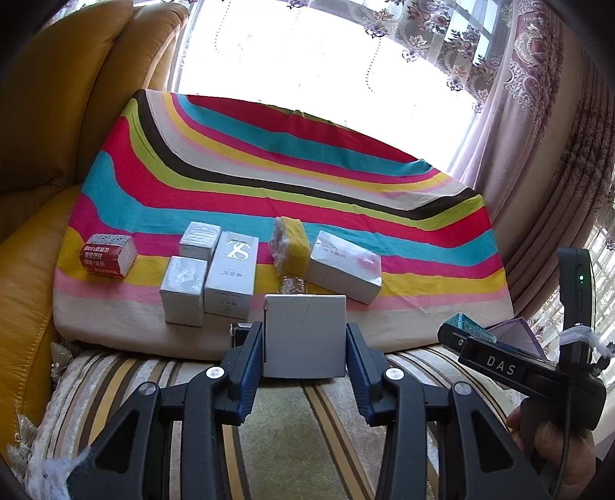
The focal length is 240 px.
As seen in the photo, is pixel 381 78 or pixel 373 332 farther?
pixel 381 78

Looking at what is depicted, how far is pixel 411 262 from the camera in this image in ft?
1.288

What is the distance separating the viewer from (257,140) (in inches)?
22.12

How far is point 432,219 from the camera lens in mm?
573

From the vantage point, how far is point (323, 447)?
112 millimetres

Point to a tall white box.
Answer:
(231,275)

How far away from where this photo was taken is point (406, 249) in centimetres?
42.4

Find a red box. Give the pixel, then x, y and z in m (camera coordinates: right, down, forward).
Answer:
[107,255], at (-0.187, -0.010, 0.170)

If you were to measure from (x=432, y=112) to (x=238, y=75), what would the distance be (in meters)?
0.650

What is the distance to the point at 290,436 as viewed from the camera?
11.7 cm

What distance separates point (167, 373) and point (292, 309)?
0.127m

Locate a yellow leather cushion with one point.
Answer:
(27, 292)

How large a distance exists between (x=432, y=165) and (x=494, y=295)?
0.505 metres

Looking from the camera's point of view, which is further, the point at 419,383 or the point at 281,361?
the point at 281,361

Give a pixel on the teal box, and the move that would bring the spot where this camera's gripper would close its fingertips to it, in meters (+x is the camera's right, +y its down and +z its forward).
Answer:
[469, 326], offset (0.149, 0.020, 0.039)

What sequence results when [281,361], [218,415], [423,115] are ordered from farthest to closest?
1. [423,115]
2. [281,361]
3. [218,415]

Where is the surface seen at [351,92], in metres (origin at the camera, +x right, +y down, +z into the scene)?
(0.148, -0.526, 0.569)

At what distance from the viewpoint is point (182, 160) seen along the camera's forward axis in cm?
38.8

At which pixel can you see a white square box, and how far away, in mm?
[304, 335], 107 mm

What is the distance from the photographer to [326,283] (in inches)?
10.68

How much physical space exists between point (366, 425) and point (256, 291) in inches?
6.56

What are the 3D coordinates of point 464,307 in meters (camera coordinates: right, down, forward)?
(0.283, 0.073, 0.342)
